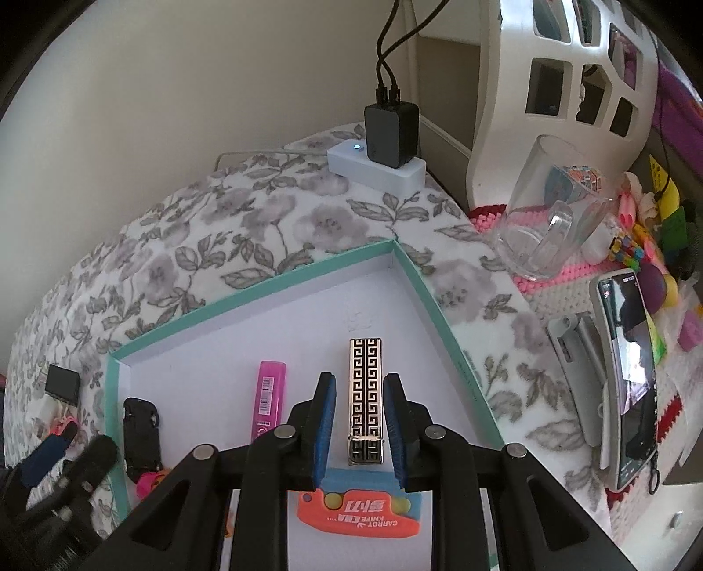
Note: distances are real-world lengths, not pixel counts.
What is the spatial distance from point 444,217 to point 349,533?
0.273m

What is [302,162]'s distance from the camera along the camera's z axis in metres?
0.333

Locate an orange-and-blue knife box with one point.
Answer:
[363,510]

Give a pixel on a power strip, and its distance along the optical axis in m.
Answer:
(378, 169), 0.259 m

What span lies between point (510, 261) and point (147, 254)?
440mm

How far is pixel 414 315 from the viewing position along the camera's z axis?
0.649ft

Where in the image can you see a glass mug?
(549, 220)

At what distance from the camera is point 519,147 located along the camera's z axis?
0.200 metres

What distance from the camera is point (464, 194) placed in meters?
0.343

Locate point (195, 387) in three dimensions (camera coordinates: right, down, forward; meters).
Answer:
(-0.132, 0.064, 0.187)

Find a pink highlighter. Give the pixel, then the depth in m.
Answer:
(268, 398), 0.167 m

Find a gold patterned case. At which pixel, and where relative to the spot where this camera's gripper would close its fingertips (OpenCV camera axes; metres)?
[366, 395], offset (0.005, 0.016, 0.028)

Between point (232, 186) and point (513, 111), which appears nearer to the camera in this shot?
point (513, 111)

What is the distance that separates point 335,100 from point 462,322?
0.422 metres

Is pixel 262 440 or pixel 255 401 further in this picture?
pixel 255 401

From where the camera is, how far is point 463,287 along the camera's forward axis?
208 millimetres

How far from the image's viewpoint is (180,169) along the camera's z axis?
1.179ft

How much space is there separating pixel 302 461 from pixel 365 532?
0.090 meters

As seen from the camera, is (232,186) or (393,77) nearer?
(393,77)

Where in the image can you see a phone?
(628, 378)

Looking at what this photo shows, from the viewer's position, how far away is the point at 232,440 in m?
0.164

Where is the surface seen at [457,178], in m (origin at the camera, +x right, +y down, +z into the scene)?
(0.149, -0.193, 0.346)

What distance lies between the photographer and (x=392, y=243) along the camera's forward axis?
199 mm
